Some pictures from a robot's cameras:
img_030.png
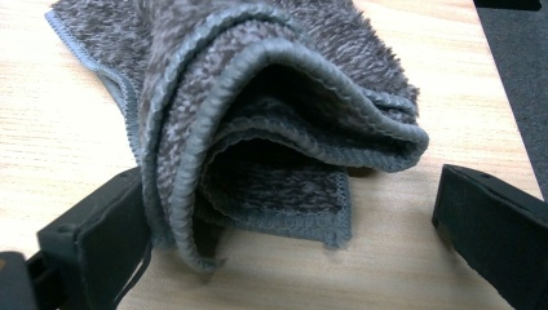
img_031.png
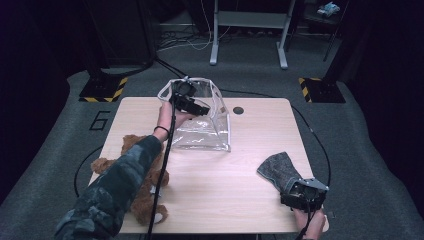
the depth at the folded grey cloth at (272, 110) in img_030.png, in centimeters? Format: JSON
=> {"answer_cm": 6.5}
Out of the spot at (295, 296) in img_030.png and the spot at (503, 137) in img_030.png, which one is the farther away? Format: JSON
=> {"answer": "spot at (503, 137) in img_030.png"}
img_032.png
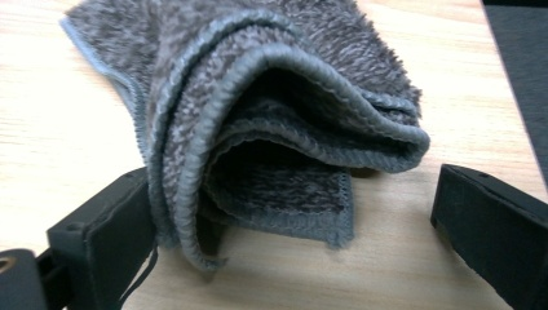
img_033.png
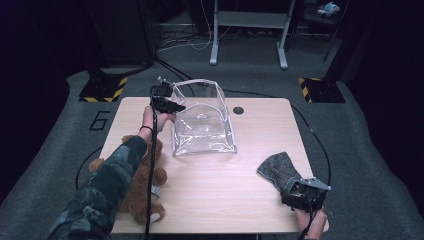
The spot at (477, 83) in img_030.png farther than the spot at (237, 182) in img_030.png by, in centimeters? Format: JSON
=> {"answer_cm": 3.0}
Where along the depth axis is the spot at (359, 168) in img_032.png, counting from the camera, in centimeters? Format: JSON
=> {"answer_cm": 10.7}
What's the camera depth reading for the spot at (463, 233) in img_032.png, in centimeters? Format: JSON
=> {"answer_cm": 7.4}
